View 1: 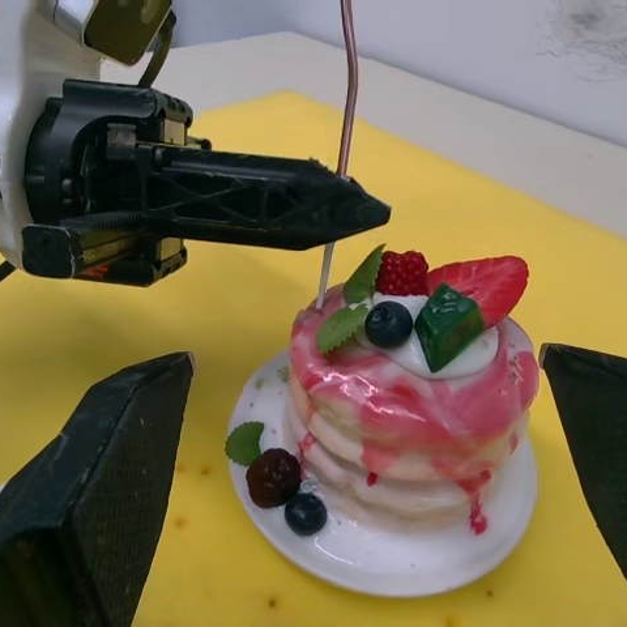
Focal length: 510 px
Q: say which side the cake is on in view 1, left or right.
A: Right
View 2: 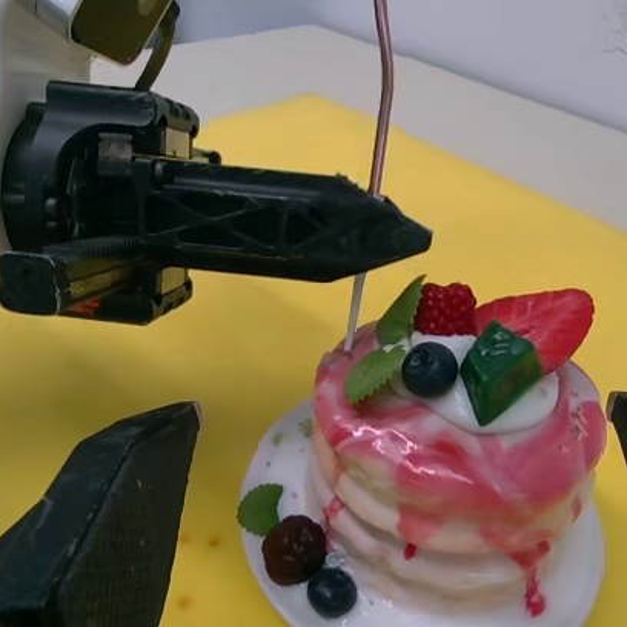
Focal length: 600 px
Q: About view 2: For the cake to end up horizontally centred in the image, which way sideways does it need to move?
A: Left
